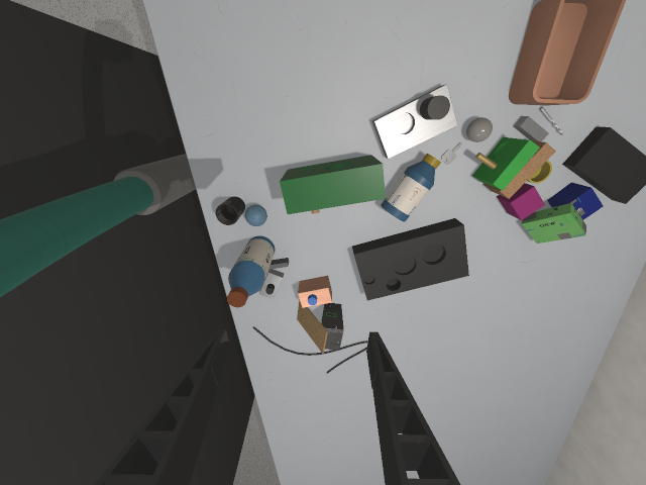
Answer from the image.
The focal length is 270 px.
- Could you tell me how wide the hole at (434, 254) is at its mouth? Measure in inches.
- 1.8in.
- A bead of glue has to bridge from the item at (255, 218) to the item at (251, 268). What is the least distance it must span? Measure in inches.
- 1.2in.
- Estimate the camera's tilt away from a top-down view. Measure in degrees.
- 25 deg.
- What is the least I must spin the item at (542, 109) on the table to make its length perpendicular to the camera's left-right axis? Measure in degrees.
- 51 deg.
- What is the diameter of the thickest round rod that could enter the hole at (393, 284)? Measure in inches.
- 1.2in.
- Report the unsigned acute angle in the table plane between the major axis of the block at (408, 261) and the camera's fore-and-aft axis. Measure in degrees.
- 73 deg.
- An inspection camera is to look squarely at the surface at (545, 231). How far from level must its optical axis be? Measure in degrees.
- 47 deg.
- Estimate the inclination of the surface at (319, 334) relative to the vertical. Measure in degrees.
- 33 deg.
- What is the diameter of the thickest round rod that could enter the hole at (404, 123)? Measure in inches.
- 1.4in.
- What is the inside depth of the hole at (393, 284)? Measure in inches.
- 0.8in.
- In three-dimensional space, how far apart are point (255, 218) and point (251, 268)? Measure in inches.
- 4.1in.
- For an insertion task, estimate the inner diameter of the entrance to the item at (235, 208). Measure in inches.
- 1.4in.
